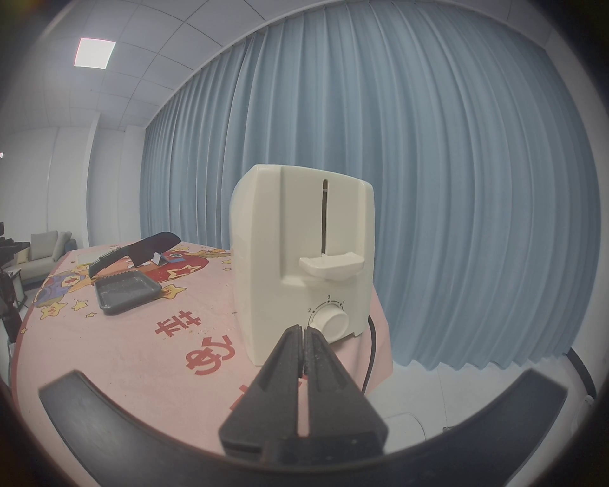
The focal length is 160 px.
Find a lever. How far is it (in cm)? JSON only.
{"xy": [330, 264], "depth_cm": 11.0}
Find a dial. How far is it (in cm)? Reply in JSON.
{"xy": [330, 322], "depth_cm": 12.0}
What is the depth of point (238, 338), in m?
0.150
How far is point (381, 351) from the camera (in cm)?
27.7
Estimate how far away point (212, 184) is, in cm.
125.9
